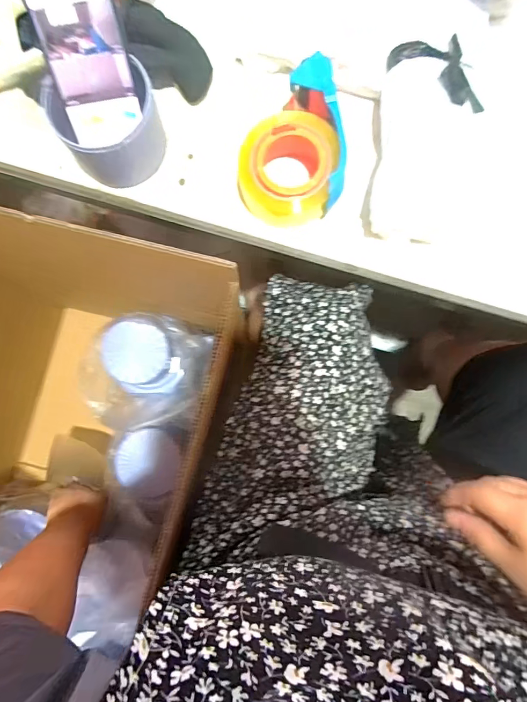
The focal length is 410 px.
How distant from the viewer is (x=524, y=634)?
235mm

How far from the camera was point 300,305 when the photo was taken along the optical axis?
18.87 inches

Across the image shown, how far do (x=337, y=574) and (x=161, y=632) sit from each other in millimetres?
107

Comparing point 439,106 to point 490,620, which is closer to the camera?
point 490,620

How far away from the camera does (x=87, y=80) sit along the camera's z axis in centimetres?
39.7

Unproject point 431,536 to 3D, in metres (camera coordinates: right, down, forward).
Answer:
(0.154, 0.171, 0.386)

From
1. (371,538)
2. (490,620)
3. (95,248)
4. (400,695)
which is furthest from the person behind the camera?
(95,248)

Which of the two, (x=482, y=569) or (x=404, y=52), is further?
(x=404, y=52)

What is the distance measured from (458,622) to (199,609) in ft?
0.469

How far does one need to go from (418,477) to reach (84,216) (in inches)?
37.19

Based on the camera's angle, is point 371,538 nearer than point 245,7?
Yes

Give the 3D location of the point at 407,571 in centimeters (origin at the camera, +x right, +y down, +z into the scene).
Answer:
(11.1, 17.1, 32.4)

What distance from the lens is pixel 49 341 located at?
0.983 m

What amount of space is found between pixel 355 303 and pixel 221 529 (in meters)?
0.283

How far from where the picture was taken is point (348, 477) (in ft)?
1.484

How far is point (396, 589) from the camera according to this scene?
24.9cm

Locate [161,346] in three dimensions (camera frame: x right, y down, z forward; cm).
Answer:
(-16.0, -0.7, 63.3)

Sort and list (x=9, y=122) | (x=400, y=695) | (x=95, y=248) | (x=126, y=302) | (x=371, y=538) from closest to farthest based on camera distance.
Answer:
(x=400, y=695), (x=371, y=538), (x=9, y=122), (x=95, y=248), (x=126, y=302)

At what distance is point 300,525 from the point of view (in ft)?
1.254

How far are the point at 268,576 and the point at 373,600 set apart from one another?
6.0cm

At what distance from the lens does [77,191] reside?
18.26 inches

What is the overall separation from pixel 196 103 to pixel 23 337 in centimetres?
65.7

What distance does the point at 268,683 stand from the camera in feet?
0.628
